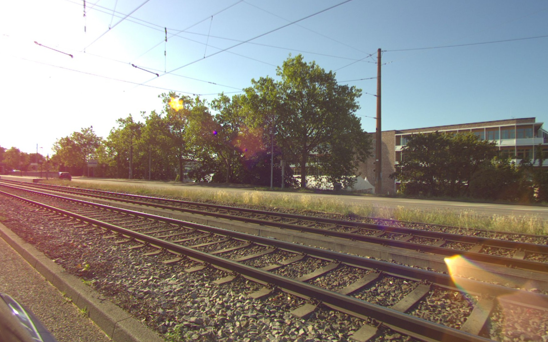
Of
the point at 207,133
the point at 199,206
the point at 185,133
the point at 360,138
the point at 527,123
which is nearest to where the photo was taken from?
the point at 199,206

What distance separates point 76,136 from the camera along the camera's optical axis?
79.4m

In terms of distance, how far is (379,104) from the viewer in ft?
83.2

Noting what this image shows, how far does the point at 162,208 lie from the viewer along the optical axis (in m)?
12.1

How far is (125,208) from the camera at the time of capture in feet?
39.7

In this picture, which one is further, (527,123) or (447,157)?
(527,123)

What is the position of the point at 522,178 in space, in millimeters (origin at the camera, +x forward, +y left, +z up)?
(19769, -15821, -463)

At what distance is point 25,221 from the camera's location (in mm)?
9030

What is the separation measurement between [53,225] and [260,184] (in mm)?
30705

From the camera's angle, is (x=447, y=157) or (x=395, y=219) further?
(x=447, y=157)

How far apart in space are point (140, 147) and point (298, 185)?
32984 mm

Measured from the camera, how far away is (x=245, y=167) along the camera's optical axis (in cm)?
4242

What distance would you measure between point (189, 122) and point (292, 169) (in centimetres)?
1774

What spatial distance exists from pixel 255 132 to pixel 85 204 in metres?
21.0

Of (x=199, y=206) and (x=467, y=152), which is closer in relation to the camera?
(x=199, y=206)

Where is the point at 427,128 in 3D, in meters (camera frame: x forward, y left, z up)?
(77.91, -38.67, 10.39)

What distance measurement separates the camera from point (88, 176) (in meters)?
76.2

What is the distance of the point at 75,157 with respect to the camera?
254 ft

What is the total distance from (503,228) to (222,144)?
37.5 meters

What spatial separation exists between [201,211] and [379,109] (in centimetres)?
1959

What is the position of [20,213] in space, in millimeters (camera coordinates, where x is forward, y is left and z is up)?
(10932, 8813, -1424)

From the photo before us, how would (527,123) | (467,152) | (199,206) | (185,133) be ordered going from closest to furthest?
(199,206)
(467,152)
(185,133)
(527,123)

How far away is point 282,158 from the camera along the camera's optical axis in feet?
128
